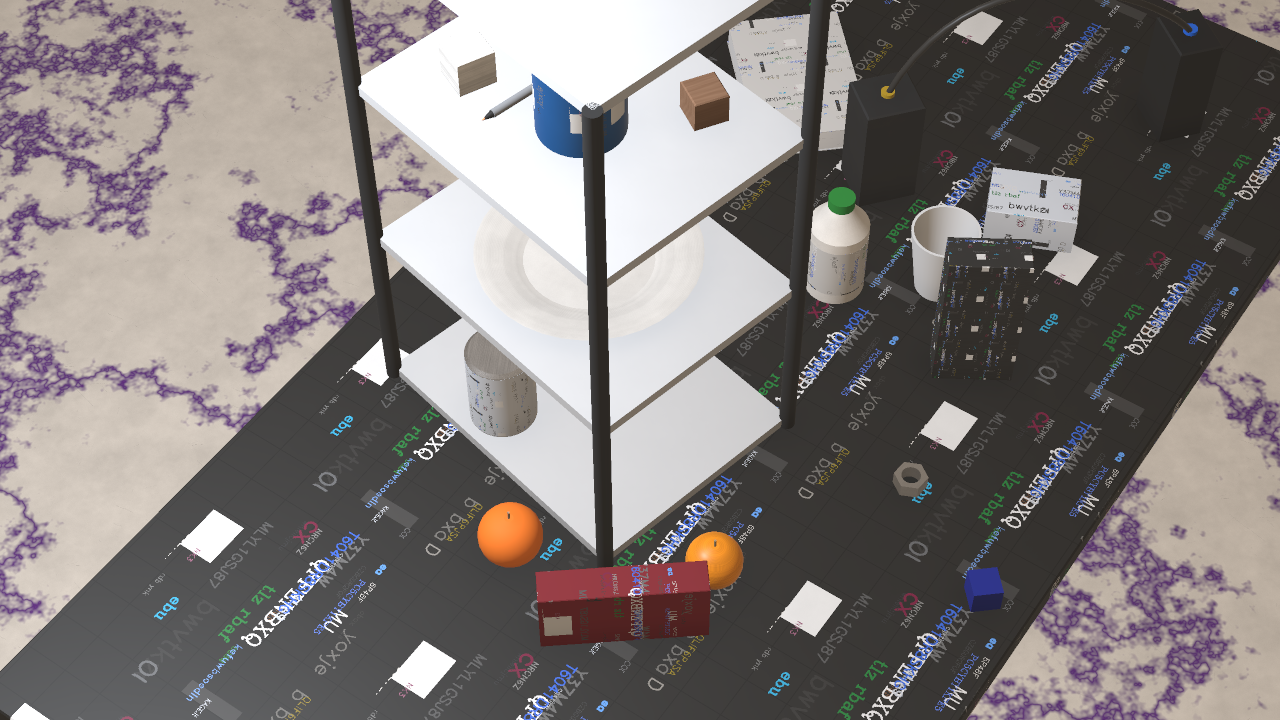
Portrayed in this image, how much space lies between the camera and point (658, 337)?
2.23 meters

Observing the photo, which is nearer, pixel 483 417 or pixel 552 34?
pixel 552 34

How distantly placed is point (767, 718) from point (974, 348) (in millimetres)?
491

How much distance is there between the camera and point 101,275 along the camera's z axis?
11.673 ft

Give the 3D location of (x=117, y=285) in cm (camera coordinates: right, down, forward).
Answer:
(-82.7, -11.8, 354.5)

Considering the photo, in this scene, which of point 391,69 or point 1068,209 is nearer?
point 391,69

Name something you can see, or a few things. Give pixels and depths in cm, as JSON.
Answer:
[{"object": "nut", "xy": [912, 472], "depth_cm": 240.6}, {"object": "can", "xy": [497, 390], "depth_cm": 236.0}]

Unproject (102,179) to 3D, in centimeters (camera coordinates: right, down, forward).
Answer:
(-88.4, -29.7, 368.6)

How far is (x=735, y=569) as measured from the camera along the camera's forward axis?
2293 millimetres

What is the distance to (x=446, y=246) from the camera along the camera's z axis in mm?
2308

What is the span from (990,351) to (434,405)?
2.011 ft

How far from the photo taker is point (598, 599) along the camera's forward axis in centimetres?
222.0

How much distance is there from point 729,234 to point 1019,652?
3.499ft

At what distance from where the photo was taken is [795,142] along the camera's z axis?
6.871ft

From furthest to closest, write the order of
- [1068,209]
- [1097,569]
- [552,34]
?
[1097,569], [1068,209], [552,34]

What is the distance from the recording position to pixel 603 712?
2236 mm

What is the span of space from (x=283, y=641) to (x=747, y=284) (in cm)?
59.7

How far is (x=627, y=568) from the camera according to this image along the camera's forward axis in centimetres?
223.9
